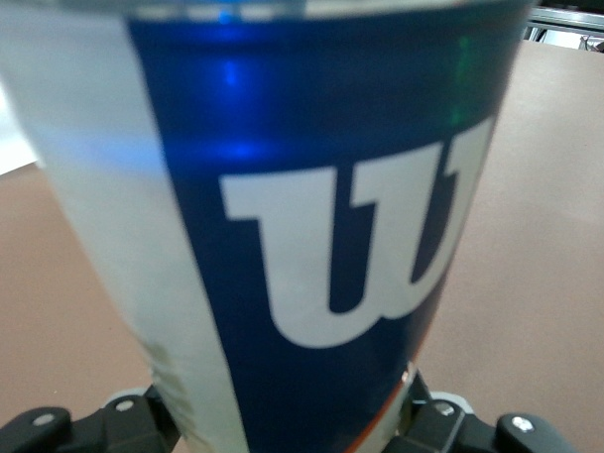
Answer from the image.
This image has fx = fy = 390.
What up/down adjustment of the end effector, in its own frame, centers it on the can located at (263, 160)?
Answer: 8.3 cm up
